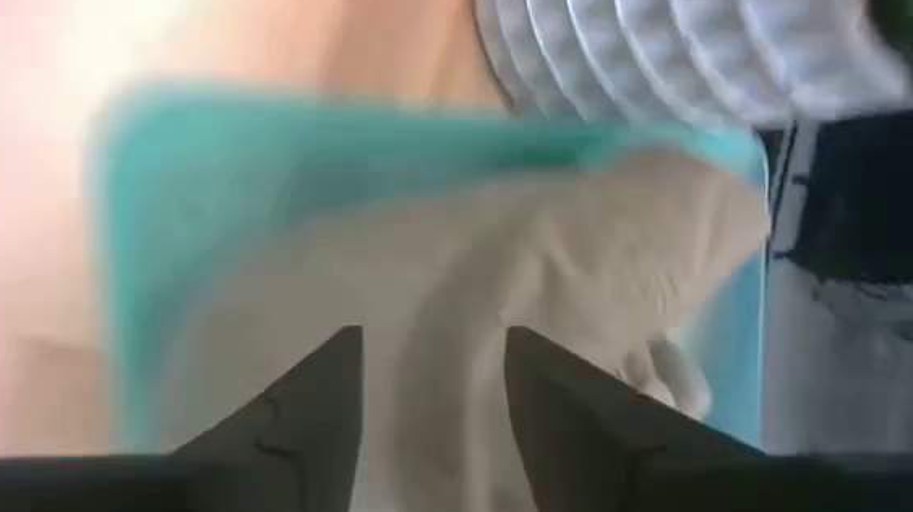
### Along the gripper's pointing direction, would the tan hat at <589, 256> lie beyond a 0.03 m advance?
Yes

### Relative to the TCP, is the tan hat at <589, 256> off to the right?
Yes

